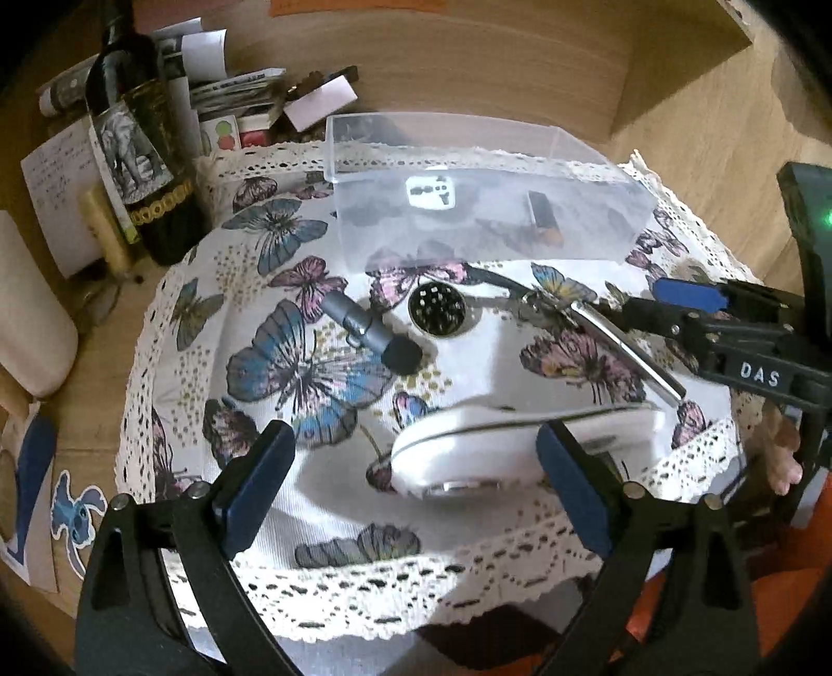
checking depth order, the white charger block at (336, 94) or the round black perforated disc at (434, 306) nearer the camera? The nearer one is the round black perforated disc.
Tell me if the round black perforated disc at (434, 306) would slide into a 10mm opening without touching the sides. No
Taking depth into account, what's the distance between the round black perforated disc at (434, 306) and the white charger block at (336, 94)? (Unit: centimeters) Estimated: 25.4cm.
